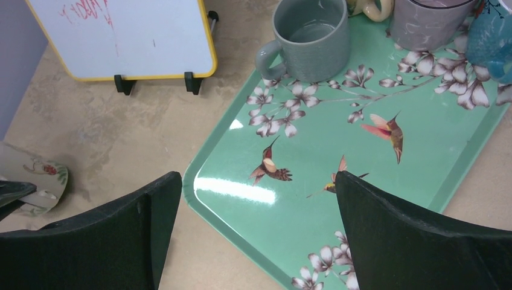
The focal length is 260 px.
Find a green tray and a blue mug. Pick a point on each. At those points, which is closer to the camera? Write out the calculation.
Green tray: pixel (279, 225), depth ≈ 35.3 cm
Blue mug: pixel (489, 36), depth ≈ 27.6 cm
Depths: 27.6 < 35.3
Closer: blue mug
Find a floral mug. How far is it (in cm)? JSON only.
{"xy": [23, 167], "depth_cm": 41.1}
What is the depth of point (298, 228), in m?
0.35
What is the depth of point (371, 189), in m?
0.11
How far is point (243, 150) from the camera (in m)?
0.40
